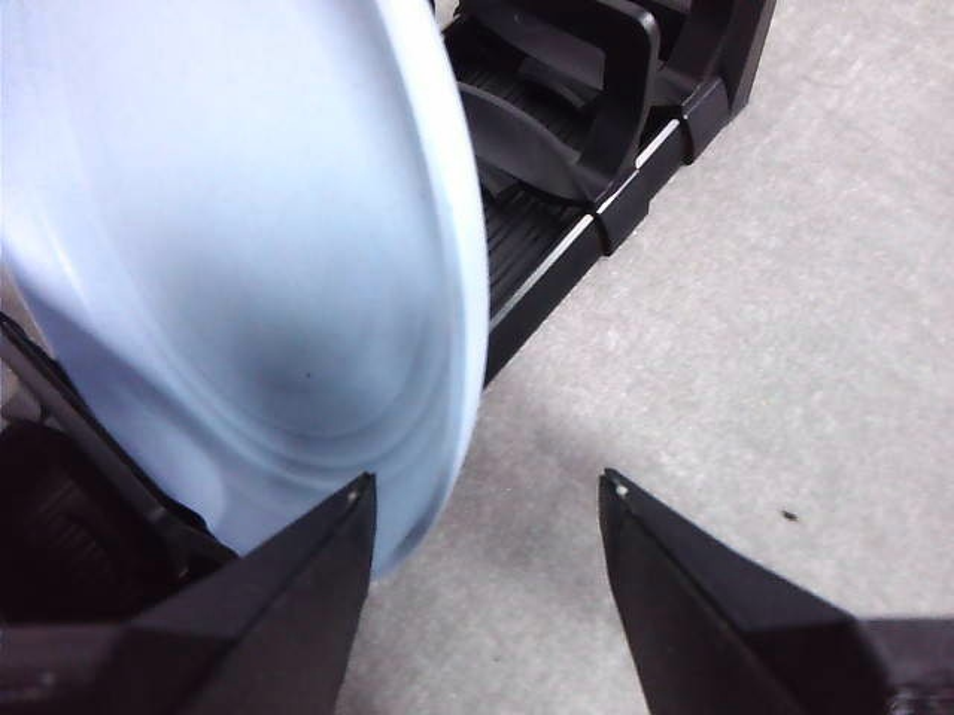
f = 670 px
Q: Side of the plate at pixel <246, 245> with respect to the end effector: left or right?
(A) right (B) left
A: (B) left
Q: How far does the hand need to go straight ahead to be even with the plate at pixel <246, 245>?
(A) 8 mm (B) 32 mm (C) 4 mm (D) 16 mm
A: (B) 32 mm
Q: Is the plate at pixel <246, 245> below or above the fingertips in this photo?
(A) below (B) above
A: (B) above
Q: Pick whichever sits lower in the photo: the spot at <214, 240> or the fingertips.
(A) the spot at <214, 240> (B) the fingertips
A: (B) the fingertips
